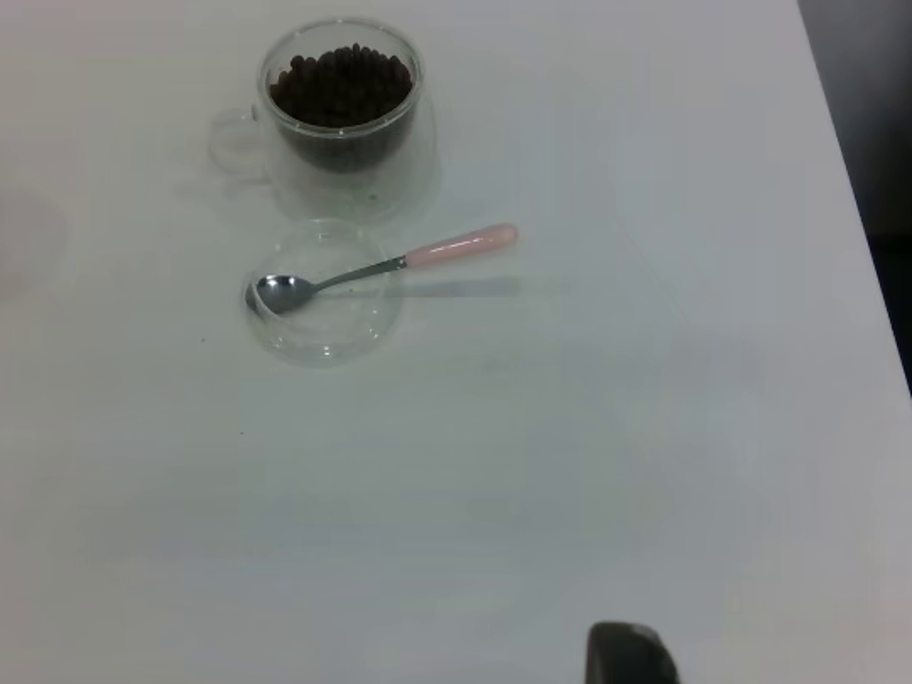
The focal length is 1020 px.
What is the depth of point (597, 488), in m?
0.505
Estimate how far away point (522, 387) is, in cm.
53.4
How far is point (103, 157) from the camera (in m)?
0.622
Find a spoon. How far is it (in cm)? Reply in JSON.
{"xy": [282, 294], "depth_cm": 56.4}
